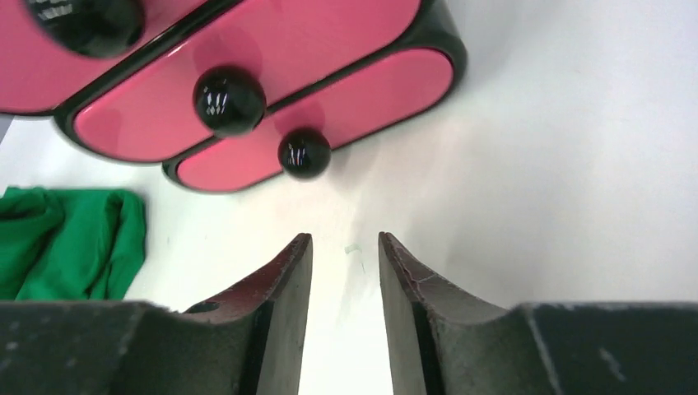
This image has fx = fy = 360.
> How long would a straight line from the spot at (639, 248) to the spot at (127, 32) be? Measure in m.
0.206 metres
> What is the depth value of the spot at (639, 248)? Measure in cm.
14.7 centimetres
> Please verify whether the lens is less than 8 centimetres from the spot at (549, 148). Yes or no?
No
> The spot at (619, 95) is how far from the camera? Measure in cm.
16.7 centimetres
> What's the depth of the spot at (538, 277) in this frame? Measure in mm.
161 millimetres
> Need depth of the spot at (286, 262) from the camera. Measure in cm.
10.6 centimetres
